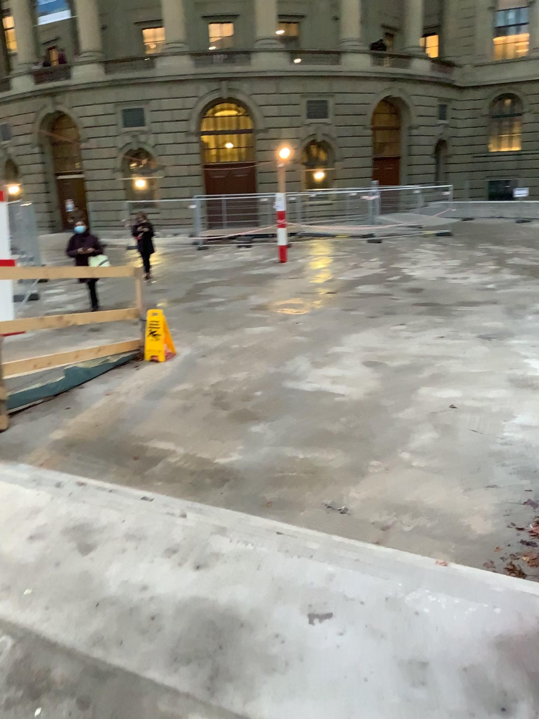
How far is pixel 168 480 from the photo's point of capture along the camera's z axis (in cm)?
450

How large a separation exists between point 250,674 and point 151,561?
2.22 ft

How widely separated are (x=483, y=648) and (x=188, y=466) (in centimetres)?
325

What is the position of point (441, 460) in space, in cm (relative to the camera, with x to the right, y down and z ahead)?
(133, 84, 459)

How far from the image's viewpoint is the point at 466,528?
373 centimetres

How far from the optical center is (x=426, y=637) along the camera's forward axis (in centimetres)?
177

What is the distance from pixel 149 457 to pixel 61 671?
10.4ft

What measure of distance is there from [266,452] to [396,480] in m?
1.09

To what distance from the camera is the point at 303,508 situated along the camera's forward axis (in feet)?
13.3

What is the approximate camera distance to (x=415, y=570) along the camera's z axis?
2.25 meters

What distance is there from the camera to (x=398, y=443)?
491 cm

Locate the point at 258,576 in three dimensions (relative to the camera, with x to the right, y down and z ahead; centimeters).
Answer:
(-4, 78, 208)

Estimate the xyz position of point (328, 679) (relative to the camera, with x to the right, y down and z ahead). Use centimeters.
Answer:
(17, 90, 164)

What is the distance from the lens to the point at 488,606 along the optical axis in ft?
6.22

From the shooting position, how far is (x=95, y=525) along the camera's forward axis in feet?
8.10

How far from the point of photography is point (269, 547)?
2.31 metres

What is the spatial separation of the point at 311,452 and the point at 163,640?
311 centimetres
